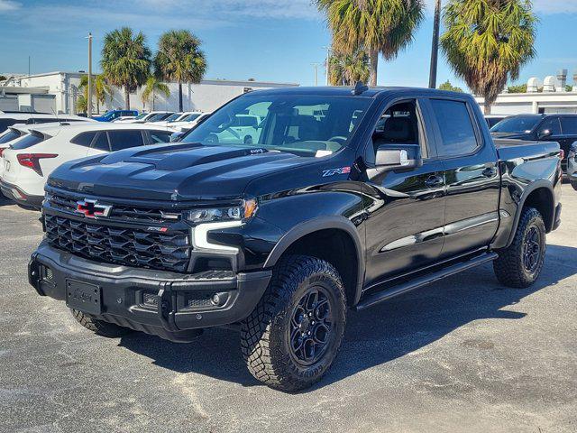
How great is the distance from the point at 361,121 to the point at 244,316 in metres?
1.77

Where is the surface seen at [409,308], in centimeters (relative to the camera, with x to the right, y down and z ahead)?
(109, 82, 631)

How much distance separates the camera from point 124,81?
164 feet

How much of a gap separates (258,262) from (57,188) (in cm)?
151

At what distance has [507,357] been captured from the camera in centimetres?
506

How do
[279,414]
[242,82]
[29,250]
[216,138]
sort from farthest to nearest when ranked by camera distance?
[242,82]
[29,250]
[216,138]
[279,414]

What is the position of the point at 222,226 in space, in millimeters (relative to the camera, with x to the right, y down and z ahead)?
(-363, 57, 3855)

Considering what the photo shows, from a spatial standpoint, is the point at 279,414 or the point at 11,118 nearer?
the point at 279,414

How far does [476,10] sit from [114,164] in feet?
79.2

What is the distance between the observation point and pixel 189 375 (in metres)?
4.61

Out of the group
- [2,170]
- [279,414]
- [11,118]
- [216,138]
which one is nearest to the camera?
[279,414]

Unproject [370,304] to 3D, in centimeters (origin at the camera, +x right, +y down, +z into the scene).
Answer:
(56, 60, 481)

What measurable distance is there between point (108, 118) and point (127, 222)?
38.6m

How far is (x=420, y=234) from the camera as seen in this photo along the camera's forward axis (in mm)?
5285

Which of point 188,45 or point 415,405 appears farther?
point 188,45

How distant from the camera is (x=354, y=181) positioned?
15.2 feet

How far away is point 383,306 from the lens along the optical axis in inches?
250

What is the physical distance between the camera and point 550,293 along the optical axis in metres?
6.96

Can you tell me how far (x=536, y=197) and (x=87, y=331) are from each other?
183 inches

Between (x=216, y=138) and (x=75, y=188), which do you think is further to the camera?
(x=216, y=138)

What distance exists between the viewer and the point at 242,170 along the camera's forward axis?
4184mm

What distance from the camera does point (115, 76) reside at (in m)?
49.8

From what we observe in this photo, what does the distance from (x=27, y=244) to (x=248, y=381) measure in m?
5.36
